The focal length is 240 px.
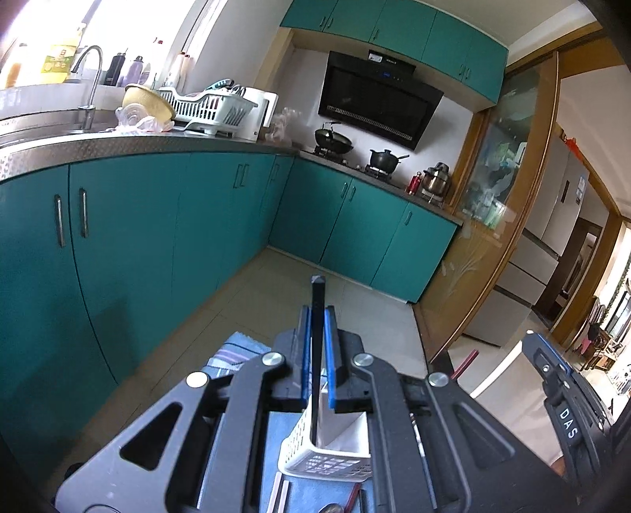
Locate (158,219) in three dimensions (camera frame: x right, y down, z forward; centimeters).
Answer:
(-43.5, -8.9, 57.3)

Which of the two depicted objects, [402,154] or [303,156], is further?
[402,154]

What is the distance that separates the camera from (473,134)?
1.651 meters

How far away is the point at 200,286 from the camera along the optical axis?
994mm

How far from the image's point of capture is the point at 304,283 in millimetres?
1650

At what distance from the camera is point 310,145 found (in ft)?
6.577

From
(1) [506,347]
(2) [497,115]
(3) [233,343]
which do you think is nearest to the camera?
(3) [233,343]

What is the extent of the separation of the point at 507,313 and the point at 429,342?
87.6 centimetres

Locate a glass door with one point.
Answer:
(492, 205)

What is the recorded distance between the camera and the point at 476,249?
4.180 feet

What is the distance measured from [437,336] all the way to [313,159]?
143.1 centimetres

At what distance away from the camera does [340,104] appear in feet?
5.721

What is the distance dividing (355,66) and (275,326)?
185.2 cm

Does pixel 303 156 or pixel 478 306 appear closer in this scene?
pixel 478 306

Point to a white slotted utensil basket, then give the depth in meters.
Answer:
(327, 459), 0.176 meters

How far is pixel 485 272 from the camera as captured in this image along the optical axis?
1.098 metres

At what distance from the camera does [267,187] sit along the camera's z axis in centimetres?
135.4

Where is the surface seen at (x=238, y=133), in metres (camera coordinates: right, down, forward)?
(-0.345, -0.530, 0.976)

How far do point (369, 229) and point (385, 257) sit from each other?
0.248 m

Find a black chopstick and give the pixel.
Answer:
[316,355]
